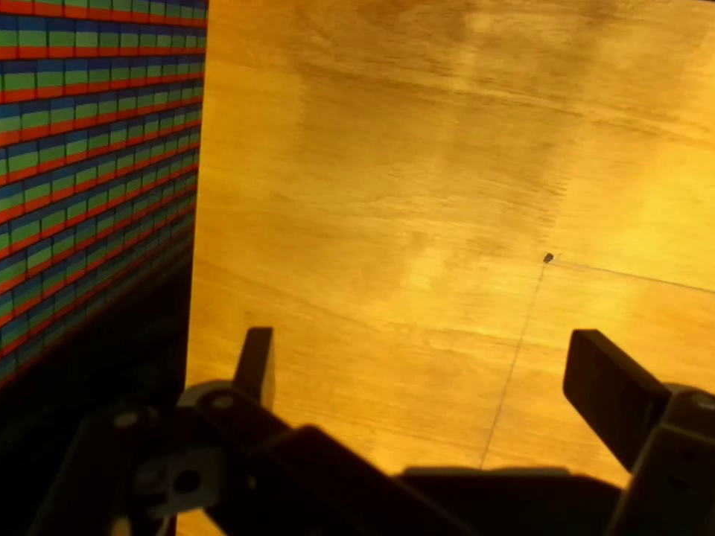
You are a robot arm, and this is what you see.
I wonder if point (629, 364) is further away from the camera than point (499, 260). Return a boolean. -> false
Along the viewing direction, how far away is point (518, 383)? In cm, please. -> 36.8 cm
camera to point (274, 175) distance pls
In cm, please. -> 33.1 cm
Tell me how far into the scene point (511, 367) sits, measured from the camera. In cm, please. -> 36.4 cm
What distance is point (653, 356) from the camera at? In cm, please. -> 35.0 cm
